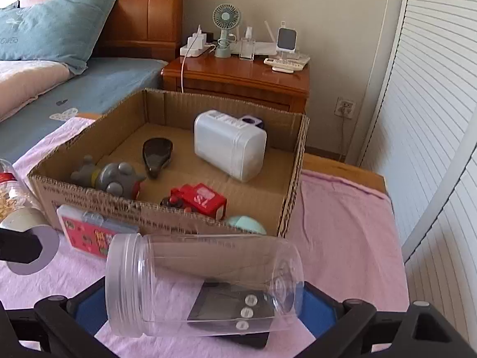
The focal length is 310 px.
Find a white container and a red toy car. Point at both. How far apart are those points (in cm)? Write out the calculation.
White container: pixel (229, 143), depth ~ 34.2 cm
Red toy car: pixel (199, 199), depth ~ 30.1 cm
Offset in the image plane ~ 7.3 cm
Depth offset = 34.2 - 30.1 = 4.1 cm
Total distance = sqrt(offset in the image plane**2 + depth offset**2) = sqrt(7.3**2 + 4.1**2) = 8.4 cm
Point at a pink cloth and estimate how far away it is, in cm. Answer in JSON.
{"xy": [344, 233], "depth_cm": 33.0}
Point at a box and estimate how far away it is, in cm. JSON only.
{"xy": [149, 114], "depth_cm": 46.6}
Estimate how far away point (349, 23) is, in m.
0.961
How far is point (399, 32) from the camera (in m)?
0.849
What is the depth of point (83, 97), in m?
0.802
